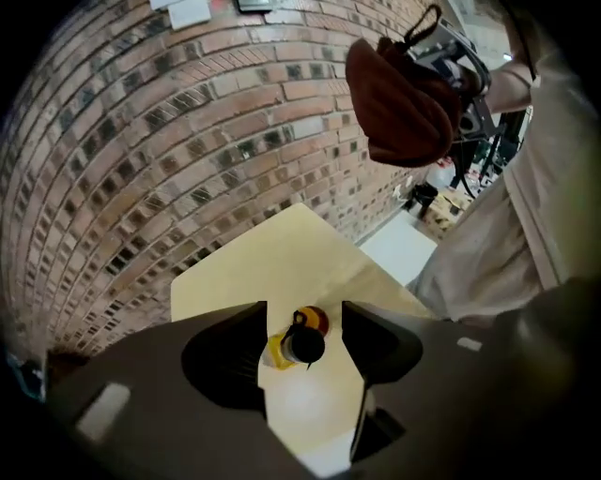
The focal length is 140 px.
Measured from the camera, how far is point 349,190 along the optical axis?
2.330 feet

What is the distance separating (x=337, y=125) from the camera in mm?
441

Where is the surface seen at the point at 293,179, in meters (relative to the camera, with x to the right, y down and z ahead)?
(-0.033, -0.206, 0.496)

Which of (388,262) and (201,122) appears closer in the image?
(201,122)

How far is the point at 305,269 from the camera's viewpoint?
0.368 meters

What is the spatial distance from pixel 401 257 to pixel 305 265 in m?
1.138

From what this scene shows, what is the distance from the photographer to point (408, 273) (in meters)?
1.006

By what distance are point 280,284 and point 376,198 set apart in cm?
90.0

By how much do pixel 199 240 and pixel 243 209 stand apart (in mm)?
190

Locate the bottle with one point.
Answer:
(299, 340)

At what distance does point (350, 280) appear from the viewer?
0.324 meters

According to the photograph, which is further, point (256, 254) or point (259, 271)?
point (256, 254)

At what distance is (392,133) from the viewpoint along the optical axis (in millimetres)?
84

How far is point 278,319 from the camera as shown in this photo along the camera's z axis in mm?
296

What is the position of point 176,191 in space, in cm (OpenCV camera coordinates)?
(-34.7, -12.1, 30.3)

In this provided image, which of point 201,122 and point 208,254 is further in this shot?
point 208,254

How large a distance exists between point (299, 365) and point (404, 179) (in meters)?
1.400

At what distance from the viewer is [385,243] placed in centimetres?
121.6
